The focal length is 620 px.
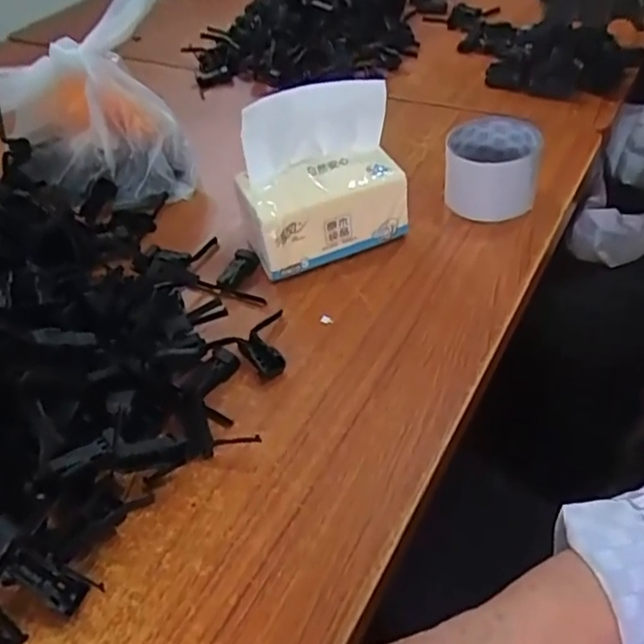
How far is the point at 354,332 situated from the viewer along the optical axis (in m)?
0.49

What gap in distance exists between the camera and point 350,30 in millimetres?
849

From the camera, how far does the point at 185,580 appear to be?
14.30 inches

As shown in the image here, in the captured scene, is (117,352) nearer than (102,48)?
Yes

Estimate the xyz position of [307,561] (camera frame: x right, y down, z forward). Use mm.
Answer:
(-8, 142, 364)

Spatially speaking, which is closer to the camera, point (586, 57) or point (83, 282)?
point (83, 282)

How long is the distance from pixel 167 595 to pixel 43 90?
21.09 inches

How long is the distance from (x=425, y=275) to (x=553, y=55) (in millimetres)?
394

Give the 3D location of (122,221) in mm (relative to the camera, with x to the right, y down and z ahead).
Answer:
(-194, -98, 598)

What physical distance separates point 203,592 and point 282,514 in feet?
0.21

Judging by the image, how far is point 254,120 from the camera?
517mm

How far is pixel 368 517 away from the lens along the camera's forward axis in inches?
14.98

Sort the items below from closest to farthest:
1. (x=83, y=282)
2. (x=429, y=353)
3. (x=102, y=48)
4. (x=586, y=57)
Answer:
(x=429, y=353) → (x=83, y=282) → (x=102, y=48) → (x=586, y=57)

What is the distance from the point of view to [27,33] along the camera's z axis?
1.04 metres

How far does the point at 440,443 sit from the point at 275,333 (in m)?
0.17

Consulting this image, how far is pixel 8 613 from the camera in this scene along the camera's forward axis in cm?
36.0

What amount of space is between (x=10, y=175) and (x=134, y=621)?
1.608 ft

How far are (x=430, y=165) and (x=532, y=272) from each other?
18.6 centimetres

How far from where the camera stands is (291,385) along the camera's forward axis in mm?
459

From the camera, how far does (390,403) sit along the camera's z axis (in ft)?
1.44

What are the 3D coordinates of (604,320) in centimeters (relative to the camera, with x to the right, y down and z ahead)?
(32.3, -0.1, 70.3)

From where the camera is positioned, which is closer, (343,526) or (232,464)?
(343,526)

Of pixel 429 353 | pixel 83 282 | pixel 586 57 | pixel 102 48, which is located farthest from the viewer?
pixel 586 57
